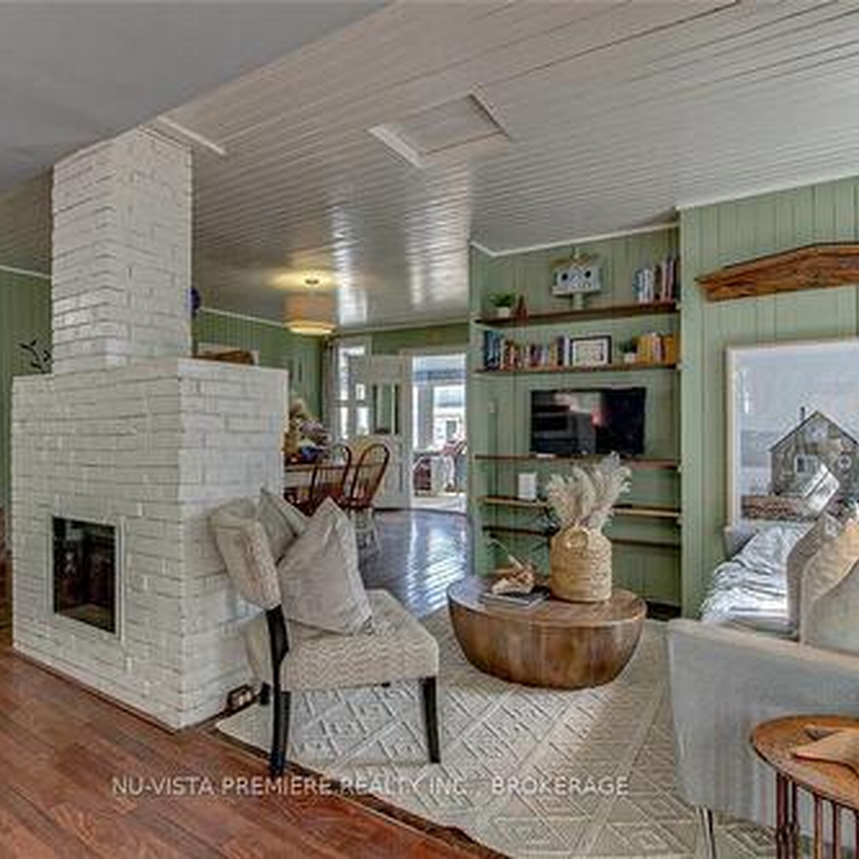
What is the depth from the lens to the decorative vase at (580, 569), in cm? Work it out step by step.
Opposite edges: (580, 526), (580, 603)
Actual size parallel to the image plane ≈ 35.2 cm
Size in pixels = 603 - 526 = 77 px
Focal length ≈ 580 px
Distance = focal length · actual size / size in pixels = 580 · 35.2 / 77 = 265.1 cm
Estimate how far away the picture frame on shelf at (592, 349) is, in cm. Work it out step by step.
Opposite edges: (568, 351), (611, 351)
Actual size parallel to the image plane ≈ 31.9 cm
Size in pixels = 611 - 568 = 43 px
Distance = focal length · actual size / size in pixels = 580 · 31.9 / 43 = 430.3 cm
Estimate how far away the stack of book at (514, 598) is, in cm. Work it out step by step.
Opposite edges: (480, 600), (546, 599)
Actual size parallel to the image plane ≈ 31.0 cm
Size in pixels = √((546 - 480)² + (600 - 599)²) = 66 px
Distance = focal length · actual size / size in pixels = 580 · 31.0 / 66 = 272.4 cm
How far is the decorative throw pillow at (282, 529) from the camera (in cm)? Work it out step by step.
Opposite edges: (276, 493), (276, 561)
Actual size parallel to the image plane ≈ 28.4 cm
Size in pixels = 561 - 493 = 68 px
Distance = focal length · actual size / size in pixels = 580 · 28.4 / 68 = 242.2 cm
